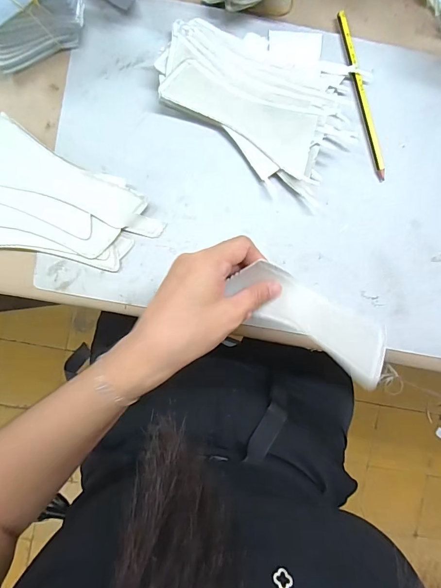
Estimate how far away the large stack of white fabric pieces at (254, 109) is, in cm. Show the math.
Edge pixels: (188, 20), (347, 148)
Actual size across the view ≈ 19.5 cm
Apparent size = sqrt((347 - 188)^2 + (148 - 20)^2) = 204 px
Focal length ≈ 370 px
Depth = focal length * actual size / apparent size = 370 * 19.5 / 204 = 35.4 cm
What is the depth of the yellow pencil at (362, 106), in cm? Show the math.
Edge pixels: (340, 10), (383, 181)
Actual size across the view ≈ 17.5 cm
Apparent size = sqrt((383 - 340)^2 + (181 - 10)^2) = 176 px
Depth = focal length * actual size / apparent size = 370 * 17.5 / 176 = 36.8 cm
